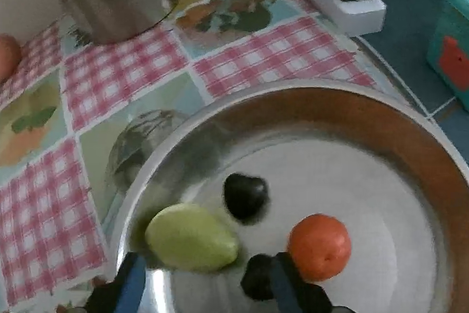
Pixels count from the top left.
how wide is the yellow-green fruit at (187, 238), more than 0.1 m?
No.
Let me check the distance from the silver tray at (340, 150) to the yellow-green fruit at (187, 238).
0.117 m.
